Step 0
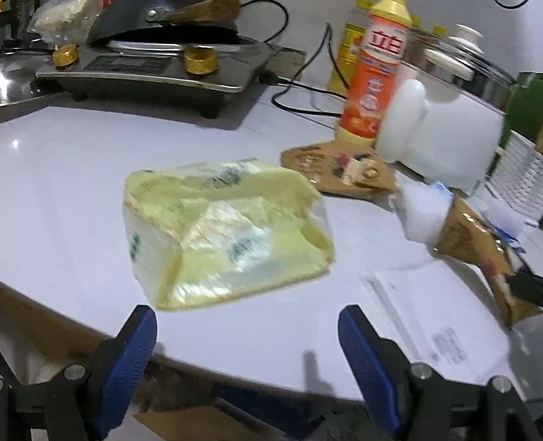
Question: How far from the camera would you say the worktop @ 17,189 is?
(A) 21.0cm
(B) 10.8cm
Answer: A

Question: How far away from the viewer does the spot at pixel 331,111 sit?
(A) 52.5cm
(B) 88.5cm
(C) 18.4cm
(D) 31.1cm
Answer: A

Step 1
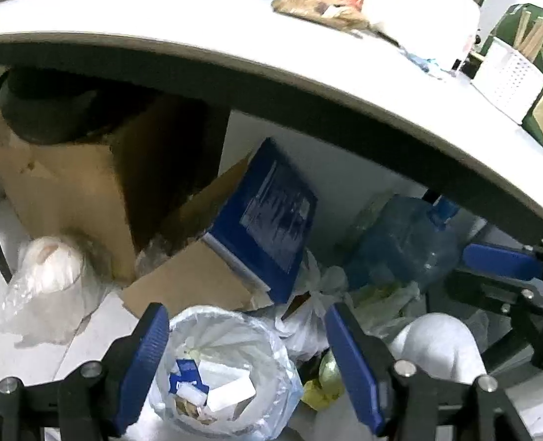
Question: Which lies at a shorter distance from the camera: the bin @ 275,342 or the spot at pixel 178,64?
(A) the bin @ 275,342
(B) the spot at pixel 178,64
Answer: B

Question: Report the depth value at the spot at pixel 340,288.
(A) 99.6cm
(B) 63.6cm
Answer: B

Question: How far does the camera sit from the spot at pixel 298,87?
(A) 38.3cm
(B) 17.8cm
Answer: B

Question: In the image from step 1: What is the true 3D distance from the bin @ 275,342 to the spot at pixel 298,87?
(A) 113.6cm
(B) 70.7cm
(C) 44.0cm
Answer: C

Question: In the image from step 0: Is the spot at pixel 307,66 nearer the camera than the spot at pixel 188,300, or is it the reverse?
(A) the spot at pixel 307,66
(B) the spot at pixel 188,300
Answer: B

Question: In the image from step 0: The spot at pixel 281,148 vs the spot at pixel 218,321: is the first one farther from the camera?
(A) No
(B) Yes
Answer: B

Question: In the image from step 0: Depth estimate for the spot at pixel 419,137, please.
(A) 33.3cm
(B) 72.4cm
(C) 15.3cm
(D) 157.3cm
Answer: A

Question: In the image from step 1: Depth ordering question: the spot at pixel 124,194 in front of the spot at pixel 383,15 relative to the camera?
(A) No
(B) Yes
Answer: A

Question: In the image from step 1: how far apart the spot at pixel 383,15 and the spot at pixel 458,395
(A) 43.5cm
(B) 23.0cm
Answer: A

